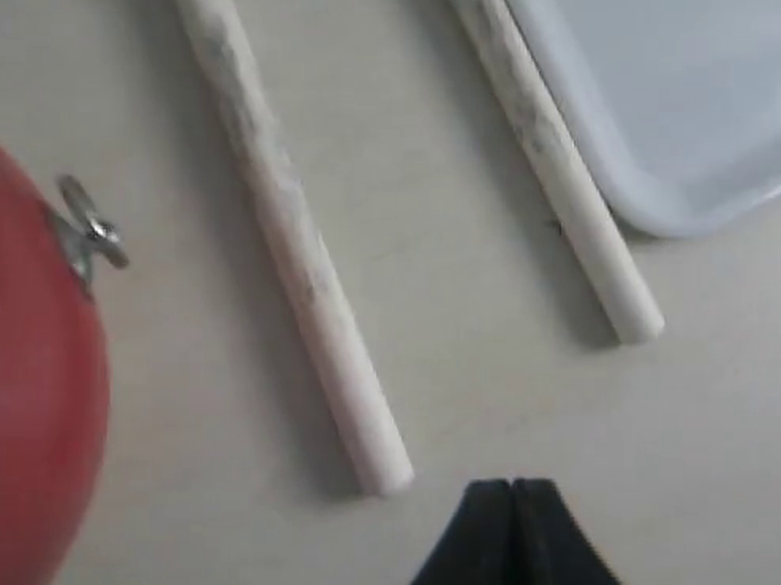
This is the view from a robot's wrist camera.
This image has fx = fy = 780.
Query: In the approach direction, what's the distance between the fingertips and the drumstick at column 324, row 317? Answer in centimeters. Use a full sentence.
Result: The fingertips would draw even with the drumstick at column 324, row 317 after a forward move of 9.5 centimeters.
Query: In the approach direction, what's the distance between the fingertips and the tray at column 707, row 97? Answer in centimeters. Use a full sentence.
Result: The fingertips would draw even with the tray at column 707, row 97 after a forward move of 16.1 centimeters.
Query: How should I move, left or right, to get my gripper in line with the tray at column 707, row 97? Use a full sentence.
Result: To grasp the tray at column 707, row 97, the jaws have to slide right.
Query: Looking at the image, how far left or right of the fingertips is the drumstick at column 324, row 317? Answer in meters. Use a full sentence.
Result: Laterally, the drumstick at column 324, row 317 lies away from the gripper tips by 0.049 meters to the left.
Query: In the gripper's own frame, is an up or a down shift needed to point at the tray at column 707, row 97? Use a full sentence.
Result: In gripper coordinates, the vertical direction toward the tray at column 707, row 97 is up.
